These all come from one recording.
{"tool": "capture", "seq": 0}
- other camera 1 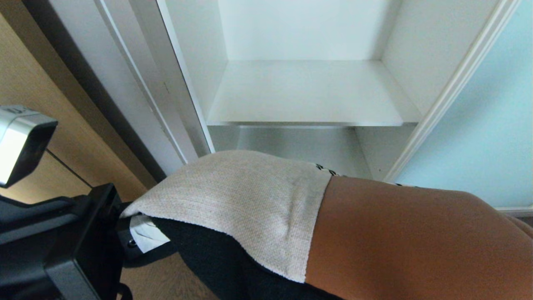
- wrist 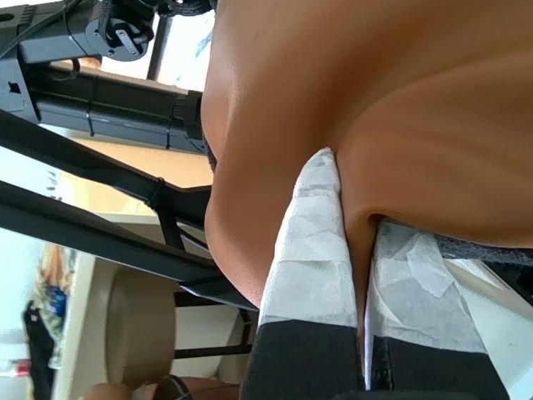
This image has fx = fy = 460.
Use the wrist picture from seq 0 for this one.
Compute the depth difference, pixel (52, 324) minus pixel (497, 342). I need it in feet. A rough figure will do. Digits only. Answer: 3
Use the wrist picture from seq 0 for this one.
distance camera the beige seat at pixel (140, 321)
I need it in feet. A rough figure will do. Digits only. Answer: 5
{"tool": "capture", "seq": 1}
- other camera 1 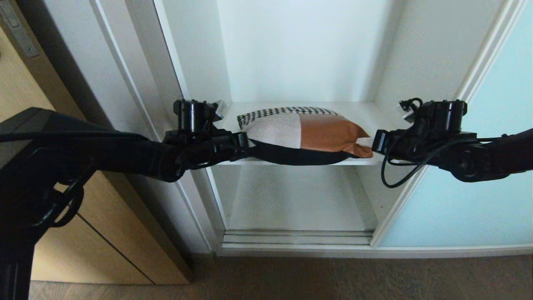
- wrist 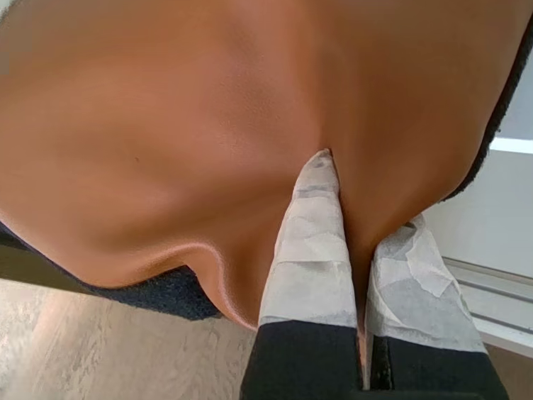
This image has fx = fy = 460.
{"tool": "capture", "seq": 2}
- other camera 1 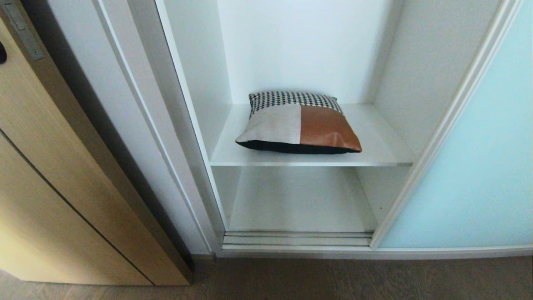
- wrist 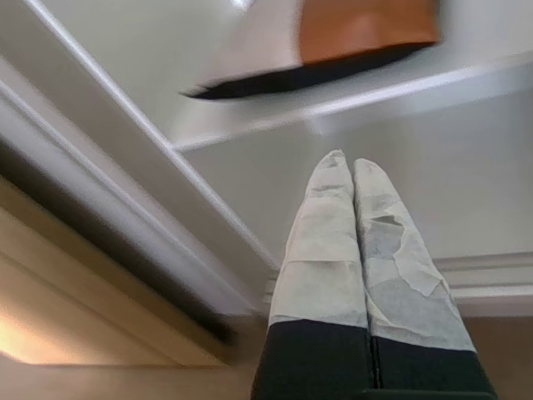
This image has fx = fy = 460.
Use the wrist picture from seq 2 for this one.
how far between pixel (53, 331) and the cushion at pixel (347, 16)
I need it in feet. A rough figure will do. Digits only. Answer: 4
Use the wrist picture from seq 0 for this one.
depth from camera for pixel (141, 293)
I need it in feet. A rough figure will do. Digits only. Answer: 5
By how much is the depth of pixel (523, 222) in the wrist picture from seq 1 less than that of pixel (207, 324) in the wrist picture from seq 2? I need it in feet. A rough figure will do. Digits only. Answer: 2
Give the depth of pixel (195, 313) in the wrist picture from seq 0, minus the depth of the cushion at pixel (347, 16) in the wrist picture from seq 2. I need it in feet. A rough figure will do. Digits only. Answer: 4
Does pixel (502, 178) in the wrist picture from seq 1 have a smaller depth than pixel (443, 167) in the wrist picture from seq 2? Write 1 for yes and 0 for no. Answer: 1
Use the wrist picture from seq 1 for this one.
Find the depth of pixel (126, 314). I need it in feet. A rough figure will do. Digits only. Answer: 4
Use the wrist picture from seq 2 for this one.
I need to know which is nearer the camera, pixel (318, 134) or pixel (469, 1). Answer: pixel (469, 1)
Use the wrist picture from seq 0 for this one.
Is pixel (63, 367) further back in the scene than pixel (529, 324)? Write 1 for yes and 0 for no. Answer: 1
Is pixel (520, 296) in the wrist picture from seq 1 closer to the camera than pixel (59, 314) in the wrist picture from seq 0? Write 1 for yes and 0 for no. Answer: 1
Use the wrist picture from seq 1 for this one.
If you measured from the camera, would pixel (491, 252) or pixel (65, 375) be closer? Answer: pixel (491, 252)
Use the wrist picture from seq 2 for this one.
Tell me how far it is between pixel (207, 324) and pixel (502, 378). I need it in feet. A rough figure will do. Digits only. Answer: 2
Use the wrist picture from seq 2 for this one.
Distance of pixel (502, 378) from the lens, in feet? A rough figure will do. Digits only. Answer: 3
